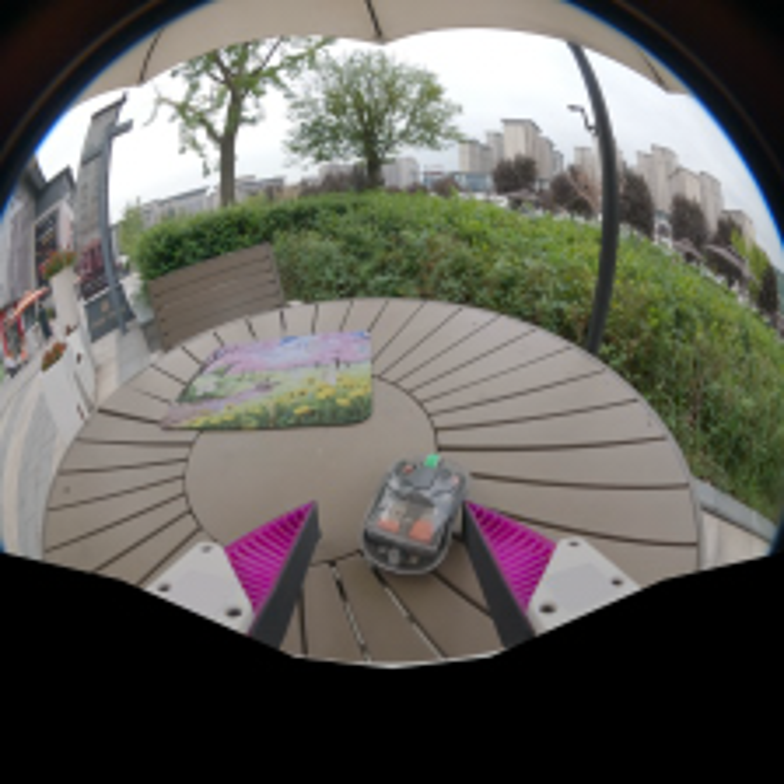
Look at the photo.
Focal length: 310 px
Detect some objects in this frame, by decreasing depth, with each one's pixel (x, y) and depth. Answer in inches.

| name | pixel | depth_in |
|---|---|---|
| brown slatted chair | [204, 295] | 35.0 |
| black metal pole | [610, 201] | 19.5 |
| colorful landscape mouse pad | [327, 376] | 14.8 |

